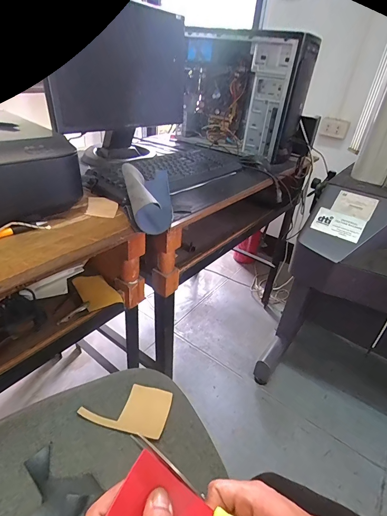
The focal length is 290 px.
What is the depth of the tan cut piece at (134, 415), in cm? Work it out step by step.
Endpoints: (78, 408), (163, 431)
True span ≈ 15.3 cm
Span in the image = √((163 − 78)² + (431 − 408)²) = 88 px
Depth = focal length × true span / span in the image = 290 × 15.3 / 88 = 50.4 cm
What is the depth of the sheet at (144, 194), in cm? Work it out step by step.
Endpoints: (132, 164), (148, 235)
True span ≈ 14.4 cm
Span in the image = √((148 − 132)² + (235 − 164)²) = 73 px
Depth = focal length × true span / span in the image = 290 × 14.4 / 73 = 57.2 cm
